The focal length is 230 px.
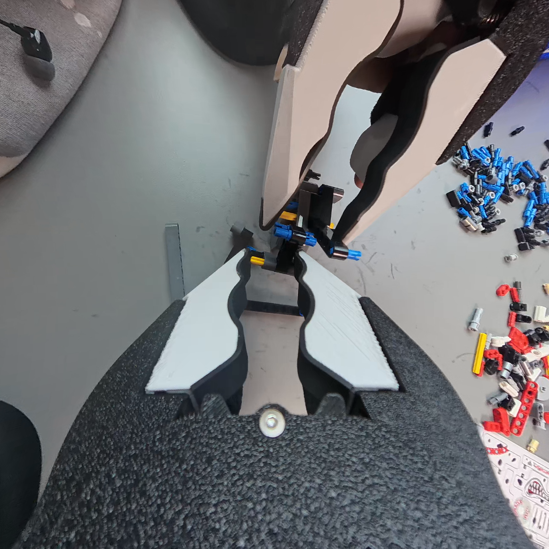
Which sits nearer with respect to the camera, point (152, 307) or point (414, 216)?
point (152, 307)

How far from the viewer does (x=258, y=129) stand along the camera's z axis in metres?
0.191

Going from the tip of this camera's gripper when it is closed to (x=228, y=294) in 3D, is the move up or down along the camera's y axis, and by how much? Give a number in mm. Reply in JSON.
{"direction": "down", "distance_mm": 23}

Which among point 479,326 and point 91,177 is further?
point 479,326

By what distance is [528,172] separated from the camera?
0.860 ft

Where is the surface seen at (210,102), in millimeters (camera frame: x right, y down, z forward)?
(-50, -136, 182)

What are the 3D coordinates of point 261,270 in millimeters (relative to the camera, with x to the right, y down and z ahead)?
(-10, -3, 181)

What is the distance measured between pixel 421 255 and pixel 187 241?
21.2cm

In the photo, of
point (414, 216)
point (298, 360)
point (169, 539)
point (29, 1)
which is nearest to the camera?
point (169, 539)

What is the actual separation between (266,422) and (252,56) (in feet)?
0.824

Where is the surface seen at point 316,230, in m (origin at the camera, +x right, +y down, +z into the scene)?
(0.026, -0.027, 0.139)

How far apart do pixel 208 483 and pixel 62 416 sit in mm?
160

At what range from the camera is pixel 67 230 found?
150mm

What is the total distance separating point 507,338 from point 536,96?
304mm

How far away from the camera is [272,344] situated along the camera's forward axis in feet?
0.584

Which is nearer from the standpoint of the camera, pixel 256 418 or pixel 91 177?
pixel 256 418

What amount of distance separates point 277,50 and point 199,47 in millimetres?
63

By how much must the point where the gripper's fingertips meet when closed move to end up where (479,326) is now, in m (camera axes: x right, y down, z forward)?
(0.206, 0.067, 0.079)

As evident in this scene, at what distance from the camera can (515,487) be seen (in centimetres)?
22.3

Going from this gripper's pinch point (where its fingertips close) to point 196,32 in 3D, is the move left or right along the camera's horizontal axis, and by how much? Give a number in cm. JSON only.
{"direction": "left", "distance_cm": 6.3}

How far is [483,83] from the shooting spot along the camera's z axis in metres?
0.093

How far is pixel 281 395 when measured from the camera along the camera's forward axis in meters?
0.176

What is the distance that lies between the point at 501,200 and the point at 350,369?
0.318 m

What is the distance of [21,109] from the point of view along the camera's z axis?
0.414 ft

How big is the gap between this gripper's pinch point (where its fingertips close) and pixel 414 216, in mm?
159

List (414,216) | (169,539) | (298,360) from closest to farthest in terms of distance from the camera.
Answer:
(169,539) < (298,360) < (414,216)

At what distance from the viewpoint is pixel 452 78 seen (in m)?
0.090
